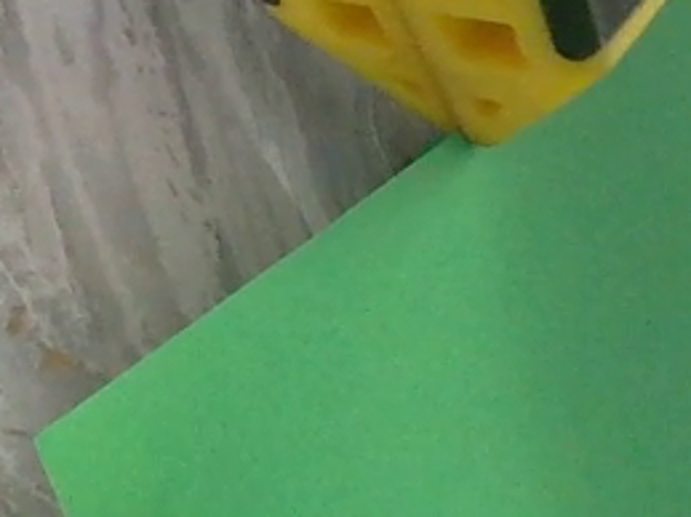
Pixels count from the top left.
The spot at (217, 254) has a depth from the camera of 16.7 centimeters.
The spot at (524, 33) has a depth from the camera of 11.6 centimeters.
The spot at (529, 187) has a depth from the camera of 15.8 centimeters.
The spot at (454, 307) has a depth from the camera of 14.6 centimeters.
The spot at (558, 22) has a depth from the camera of 11.1 centimeters.
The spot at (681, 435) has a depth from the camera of 16.6 centimeters.
